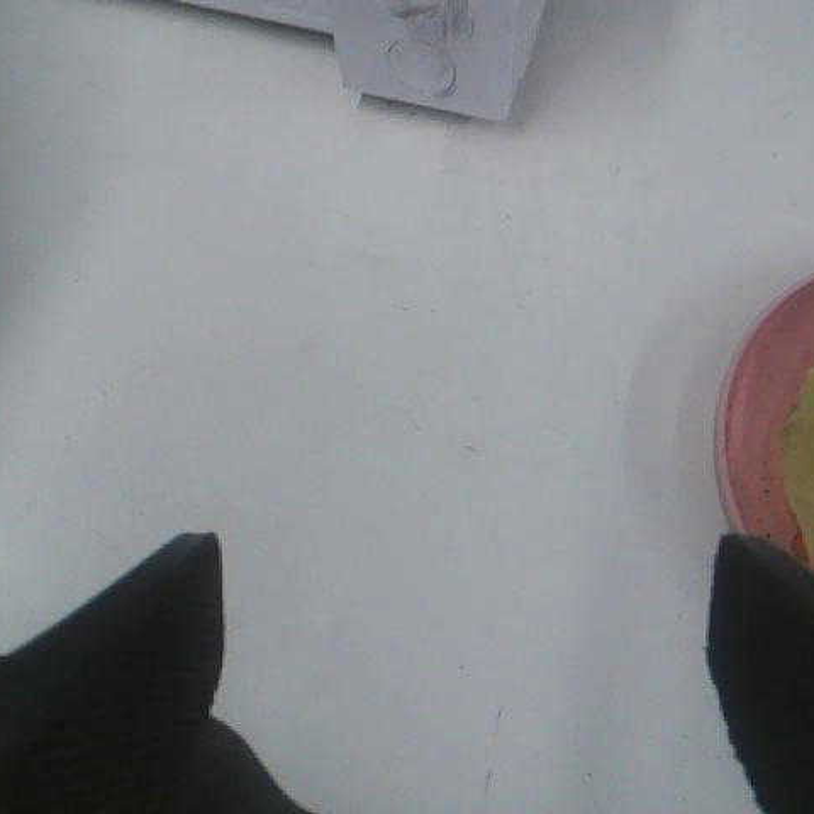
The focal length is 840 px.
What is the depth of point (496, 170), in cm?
46.7
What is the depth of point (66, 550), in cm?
38.5
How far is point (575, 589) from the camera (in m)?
0.382
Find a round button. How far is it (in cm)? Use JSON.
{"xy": [421, 63], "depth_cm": 43.1}
